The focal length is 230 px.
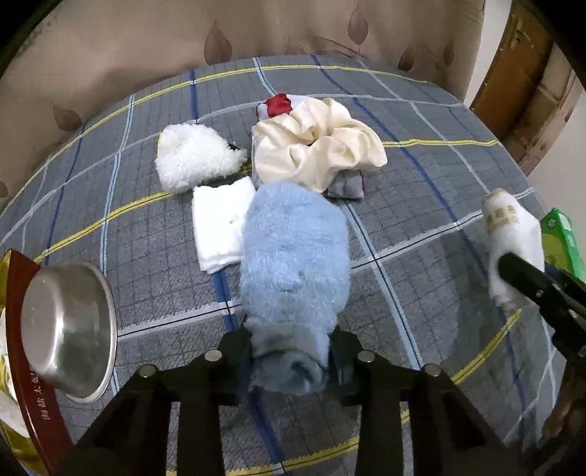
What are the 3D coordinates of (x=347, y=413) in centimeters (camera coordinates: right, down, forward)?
(3.4, 9.5, 10.4)

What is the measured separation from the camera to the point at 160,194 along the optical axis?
169 millimetres

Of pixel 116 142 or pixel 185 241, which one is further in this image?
pixel 116 142

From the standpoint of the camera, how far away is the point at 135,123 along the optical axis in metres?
0.219

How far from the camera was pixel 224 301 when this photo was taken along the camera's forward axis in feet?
0.437

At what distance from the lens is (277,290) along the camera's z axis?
102 millimetres

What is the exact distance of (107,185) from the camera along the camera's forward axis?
0.175m

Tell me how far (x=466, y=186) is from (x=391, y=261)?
159mm

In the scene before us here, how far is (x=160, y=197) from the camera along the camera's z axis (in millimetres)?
168

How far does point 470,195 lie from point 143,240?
0.322m

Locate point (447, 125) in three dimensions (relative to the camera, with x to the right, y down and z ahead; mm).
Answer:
(248, -199, 246)

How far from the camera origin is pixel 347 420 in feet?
0.334

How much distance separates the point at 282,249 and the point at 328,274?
25 millimetres

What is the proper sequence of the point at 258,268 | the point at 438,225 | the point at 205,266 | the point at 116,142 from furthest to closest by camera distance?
the point at 116,142
the point at 438,225
the point at 205,266
the point at 258,268

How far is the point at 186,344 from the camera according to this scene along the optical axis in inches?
4.73

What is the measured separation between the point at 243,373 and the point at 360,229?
125mm

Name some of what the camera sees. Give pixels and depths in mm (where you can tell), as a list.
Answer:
- small folded white cloth [220,223]: 140 mm
- steel bowl [66,330]
- cream satin cloth [319,150]: 126 mm
- fluffy light blue towel [293,264]: 106 mm

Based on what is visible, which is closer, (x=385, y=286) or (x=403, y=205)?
(x=385, y=286)
